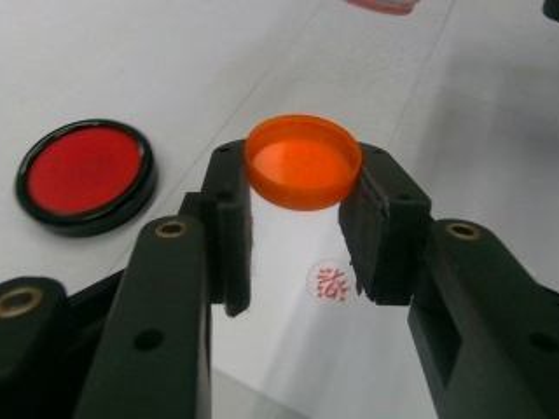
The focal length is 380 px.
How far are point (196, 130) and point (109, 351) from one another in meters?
0.19

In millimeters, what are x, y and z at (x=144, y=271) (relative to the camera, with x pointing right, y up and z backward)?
(-23, -10, -63)

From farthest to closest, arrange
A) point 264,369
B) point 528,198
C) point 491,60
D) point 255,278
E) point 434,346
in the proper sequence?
point 491,60, point 528,198, point 255,278, point 264,369, point 434,346

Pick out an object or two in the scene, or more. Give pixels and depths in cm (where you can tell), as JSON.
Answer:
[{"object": "black round case", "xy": [86, 175], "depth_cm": 18.8}, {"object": "round orange cap", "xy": [303, 161]}]

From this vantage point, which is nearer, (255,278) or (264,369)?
(264,369)

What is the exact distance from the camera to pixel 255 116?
0.755 feet

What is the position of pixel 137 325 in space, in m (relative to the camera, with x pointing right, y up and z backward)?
(-0.020, -0.016, -0.052)

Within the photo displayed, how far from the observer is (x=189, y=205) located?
8.8 cm

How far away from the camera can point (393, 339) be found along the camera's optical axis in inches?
6.30

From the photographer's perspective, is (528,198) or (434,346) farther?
(528,198)

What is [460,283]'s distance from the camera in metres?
0.06

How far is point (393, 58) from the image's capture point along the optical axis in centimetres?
26.5

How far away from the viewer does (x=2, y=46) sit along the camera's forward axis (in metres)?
0.26

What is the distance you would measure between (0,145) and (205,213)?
20.2 cm

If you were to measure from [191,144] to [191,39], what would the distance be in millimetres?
101

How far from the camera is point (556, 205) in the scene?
20.0cm

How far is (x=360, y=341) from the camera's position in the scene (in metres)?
0.16

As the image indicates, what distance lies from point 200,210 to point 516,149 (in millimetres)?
212
